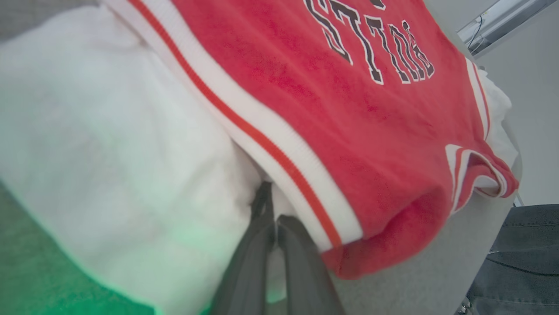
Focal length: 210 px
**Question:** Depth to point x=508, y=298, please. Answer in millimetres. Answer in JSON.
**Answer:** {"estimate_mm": 590}

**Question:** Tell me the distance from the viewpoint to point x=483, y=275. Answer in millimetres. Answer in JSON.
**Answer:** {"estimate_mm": 665}

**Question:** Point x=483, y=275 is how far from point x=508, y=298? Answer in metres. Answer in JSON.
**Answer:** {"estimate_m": 0.083}

